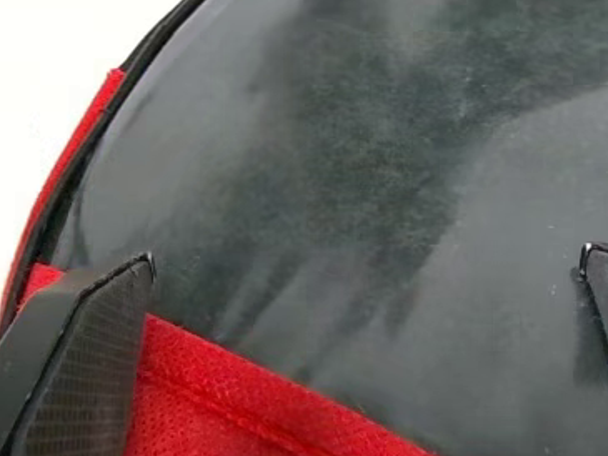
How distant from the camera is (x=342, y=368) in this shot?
0.10 meters

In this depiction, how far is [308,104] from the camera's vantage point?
0.416 feet

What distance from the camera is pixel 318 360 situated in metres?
0.10

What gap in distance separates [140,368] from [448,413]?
0.05 meters

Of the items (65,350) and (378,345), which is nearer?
(65,350)

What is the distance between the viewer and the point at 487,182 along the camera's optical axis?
114 mm

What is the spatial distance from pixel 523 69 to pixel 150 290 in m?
0.08

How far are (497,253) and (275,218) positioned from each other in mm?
37

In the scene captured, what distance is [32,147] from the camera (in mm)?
172

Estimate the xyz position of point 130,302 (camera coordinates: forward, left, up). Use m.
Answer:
(0.094, 0.025, -0.011)

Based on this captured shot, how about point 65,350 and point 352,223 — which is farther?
point 352,223

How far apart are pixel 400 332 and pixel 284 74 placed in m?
0.06

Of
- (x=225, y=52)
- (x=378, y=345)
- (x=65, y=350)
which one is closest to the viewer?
(x=65, y=350)

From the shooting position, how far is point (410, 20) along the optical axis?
13.3 cm

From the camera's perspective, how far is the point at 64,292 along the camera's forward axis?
81 mm

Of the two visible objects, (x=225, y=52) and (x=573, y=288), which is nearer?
(x=573, y=288)

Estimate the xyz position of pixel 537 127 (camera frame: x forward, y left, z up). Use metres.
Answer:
(0.118, -0.041, 0.018)

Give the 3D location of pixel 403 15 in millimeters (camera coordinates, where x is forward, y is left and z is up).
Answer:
(134, -20, 43)

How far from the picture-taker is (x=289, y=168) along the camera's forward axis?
120mm

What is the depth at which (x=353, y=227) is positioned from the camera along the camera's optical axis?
0.367ft

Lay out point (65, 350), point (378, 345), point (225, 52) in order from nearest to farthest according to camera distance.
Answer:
point (65, 350) < point (378, 345) < point (225, 52)
